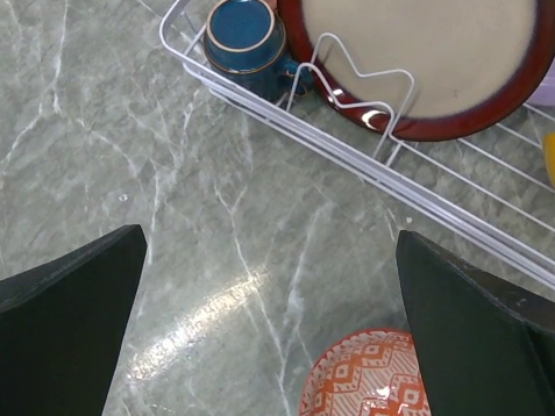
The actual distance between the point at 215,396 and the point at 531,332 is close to 13.8 in.
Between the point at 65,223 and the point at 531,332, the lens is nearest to the point at 531,332.
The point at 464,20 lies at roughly 11.9 in from the camera.
